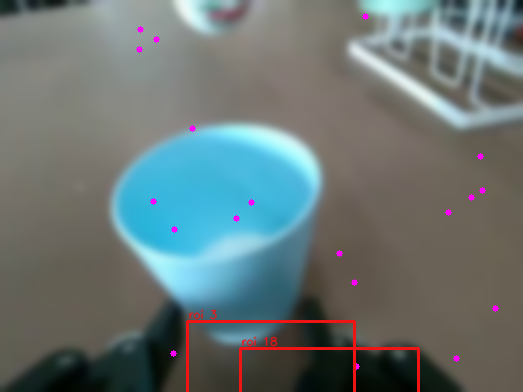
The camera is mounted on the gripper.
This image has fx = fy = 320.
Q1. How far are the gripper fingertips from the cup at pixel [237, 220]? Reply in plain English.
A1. The gap is 0.044 meters.

